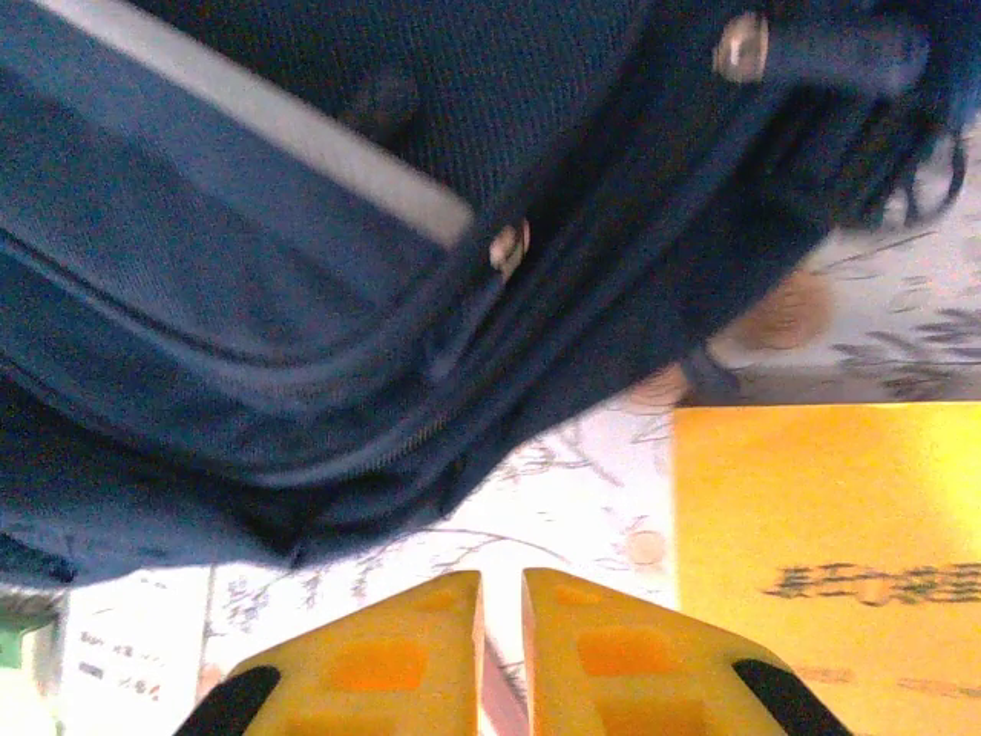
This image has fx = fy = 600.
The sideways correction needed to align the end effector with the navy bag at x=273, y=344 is 51 millimetres left.
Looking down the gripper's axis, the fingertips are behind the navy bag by 55 millimetres.
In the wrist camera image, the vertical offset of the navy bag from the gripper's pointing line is 20 millimetres up.
